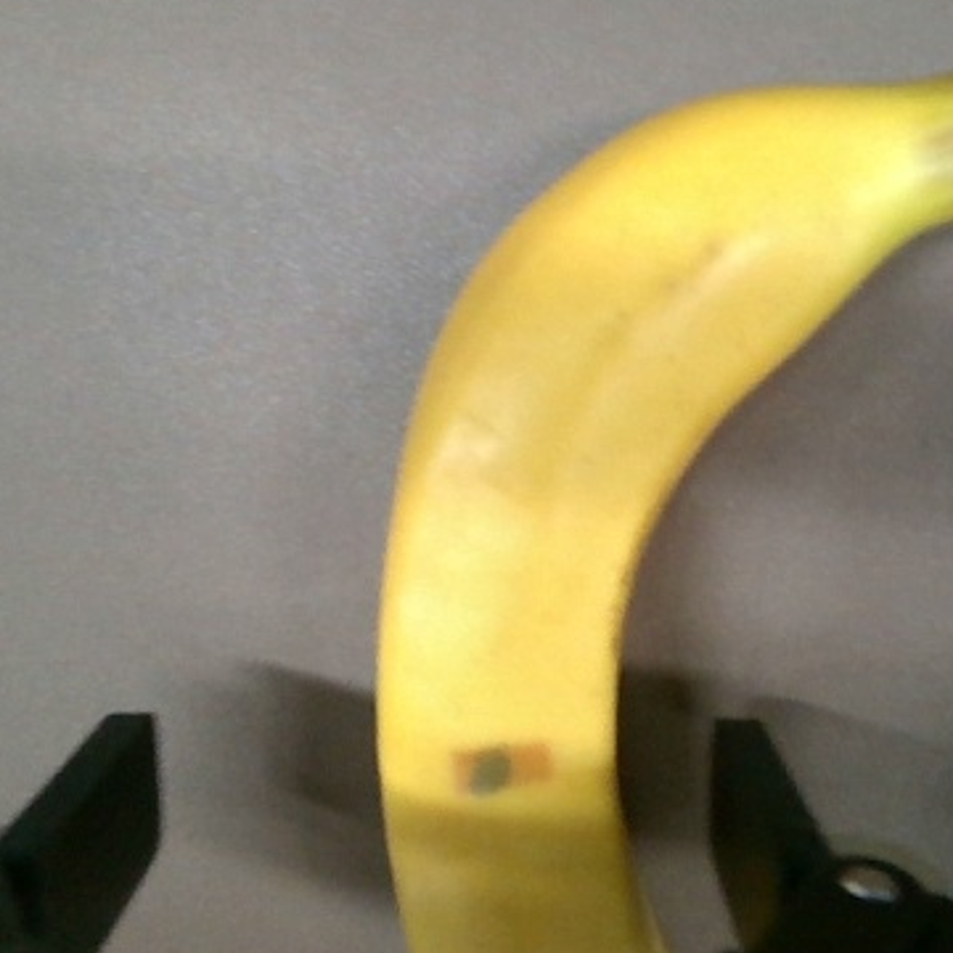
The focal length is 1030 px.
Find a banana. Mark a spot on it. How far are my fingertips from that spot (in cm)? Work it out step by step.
Where the fingertips would meet: at (433, 783), depth ≈ 16.4 cm
Banana: at (644, 292), depth ≈ 12.4 cm
Forward = object depth - fingertip depth = 12.4 - 16.4 = -4.0 cm
Right of the fingertips ≈ 2.8 cm
Down from the fingertips ≈ -7.5 cm
Total distance = sqrt(forward^2 + right^2 + down^2) = sqrt((-4.0)^2 + 2.8^2 + (-7.5)^2) = 8.9 cm
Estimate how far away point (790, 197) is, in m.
0.125
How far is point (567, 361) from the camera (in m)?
0.124
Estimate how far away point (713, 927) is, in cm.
15.8
